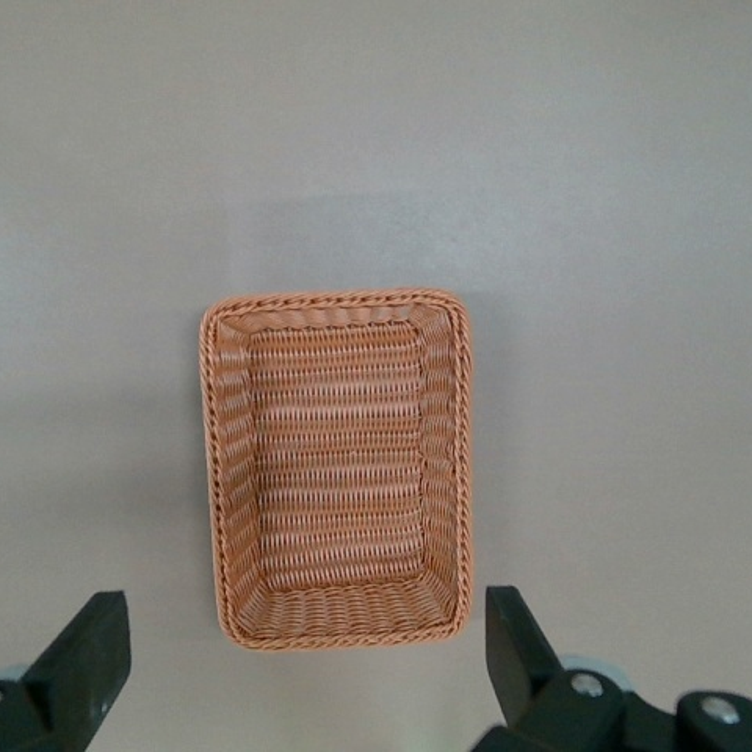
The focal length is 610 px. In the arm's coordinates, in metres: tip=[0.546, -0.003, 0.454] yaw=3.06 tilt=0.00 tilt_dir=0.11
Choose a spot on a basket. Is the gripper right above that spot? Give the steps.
Basket: at (336, 392)
Going straight down, the gripper lands at: (335, 386)
Error right in the picture ≈ 0.000 m
Error up in the picture ≈ -0.005 m
Picture right, in the arm's axes = (cos(yaw), sin(yaw)) = (cos(3.06), sin(3.06)) = (-0.997, 0.082)
Picture up, in the arm's axes = (-sin(yaw), cos(yaw)) = (-0.082, -0.997)
Move = error right × picture right + error up × picture up = 0.000 × (-0.997, 0.082) + (-0.005) × (-0.082, -0.997) = (0.000, 0.005) m
New position = tip + move = (0.546, -0.003) + (0.000, 0.005) = (0.546, 0.002) m
Distance to move = √(0.000² + 0.005²) = 0.005 m
Lined up (within 0.02 m)? 0.005 < 0.02, so yes
